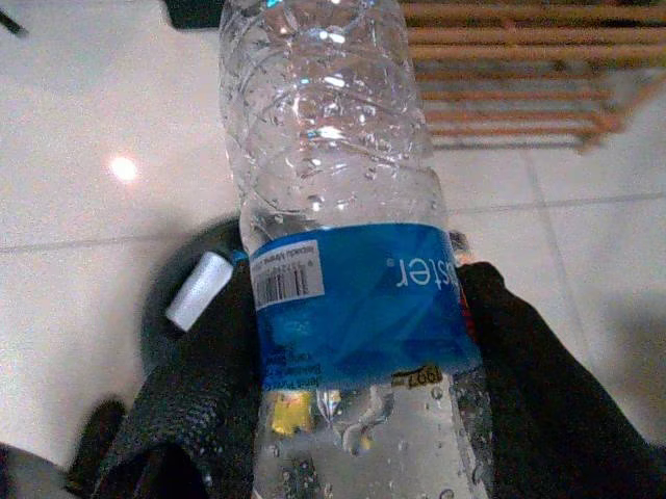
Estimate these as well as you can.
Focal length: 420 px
Input: Check whether the distance from the camera to point (635, 298) is below 1000 mm. True or false?
Output: True
Input: Need the closer of point (554, 142) and point (558, 409) to the camera. Reply in plain English.
Output: Depth-wise, of point (554, 142) and point (558, 409), the nearer is point (558, 409).
Input: Estimate the distance from the camera to point (562, 402). Reply in plain English.
Output: From the lens, point (562, 402) is about 61 mm away.
Input: Taking 130 mm as the threshold, is point (343, 135) beyond it from the camera? True or false?
Output: False
Input: Point (343, 422) vs point (643, 135), which is nearer the lens? Reply in plain English.
Output: Between point (643, 135) and point (343, 422), the nearer to the camera turns out to be point (343, 422).
Input: What's the length of the vector from point (562, 402) to point (558, 409)? Reply in plain English.
Output: The 3D distance between point (562, 402) and point (558, 409) comes to 1 mm.
Input: What's the length of the vector from point (635, 298) to point (643, 135)? Reply in plain English.
Output: The straight-line distance between point (635, 298) and point (643, 135) is 359 mm.
Input: I'm wondering how far point (554, 142) is from point (343, 135). Reply in plain English.
Output: Straight-line distance, point (343, 135) to point (554, 142): 927 mm.
